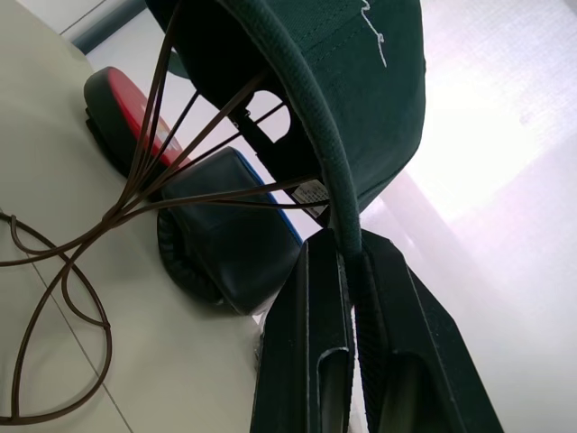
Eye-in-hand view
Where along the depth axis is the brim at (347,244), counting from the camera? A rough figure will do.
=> 3 inches
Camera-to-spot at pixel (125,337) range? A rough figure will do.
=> 11 inches
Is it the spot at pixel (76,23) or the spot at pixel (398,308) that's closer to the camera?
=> the spot at pixel (398,308)
